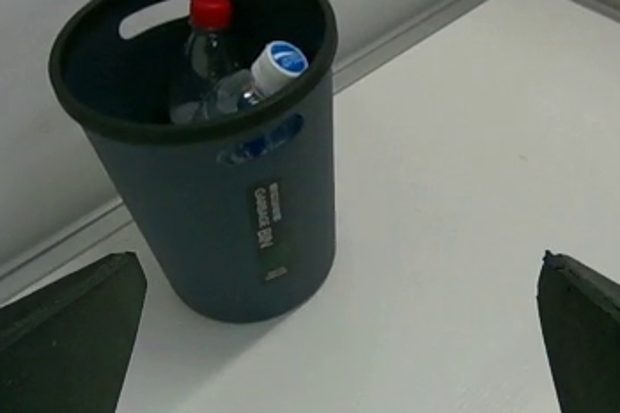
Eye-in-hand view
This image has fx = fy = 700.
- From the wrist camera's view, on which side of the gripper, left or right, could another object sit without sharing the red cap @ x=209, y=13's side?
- Right
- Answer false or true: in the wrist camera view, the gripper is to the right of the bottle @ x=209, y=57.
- True
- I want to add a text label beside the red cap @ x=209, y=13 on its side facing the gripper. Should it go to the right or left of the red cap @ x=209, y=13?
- Right
